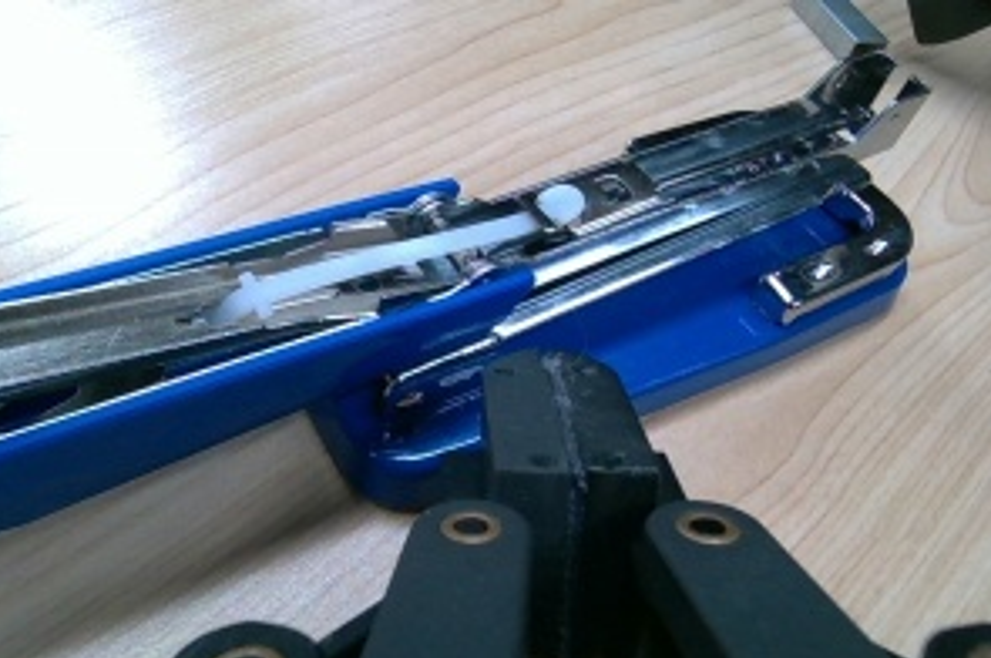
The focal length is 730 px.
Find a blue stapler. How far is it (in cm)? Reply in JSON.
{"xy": [680, 260], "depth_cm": 12.9}
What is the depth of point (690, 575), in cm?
6.5
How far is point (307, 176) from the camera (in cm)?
16.5
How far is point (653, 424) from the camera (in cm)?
13.6
